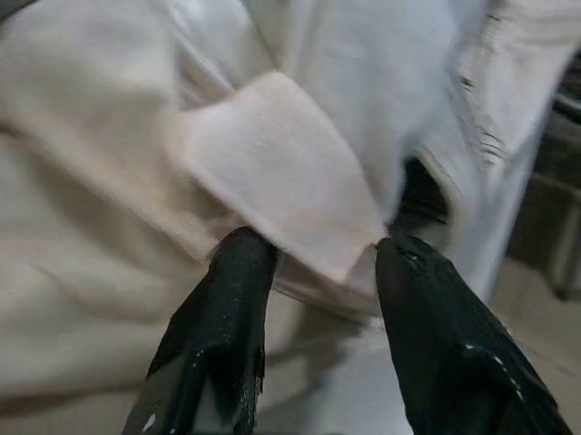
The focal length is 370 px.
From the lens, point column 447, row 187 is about 11 cm away.
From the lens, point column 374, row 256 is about 10 cm away.
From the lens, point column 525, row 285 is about 94 cm away.
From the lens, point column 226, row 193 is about 9 cm away.
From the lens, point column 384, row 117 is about 10 cm away.
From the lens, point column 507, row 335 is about 6 cm away.
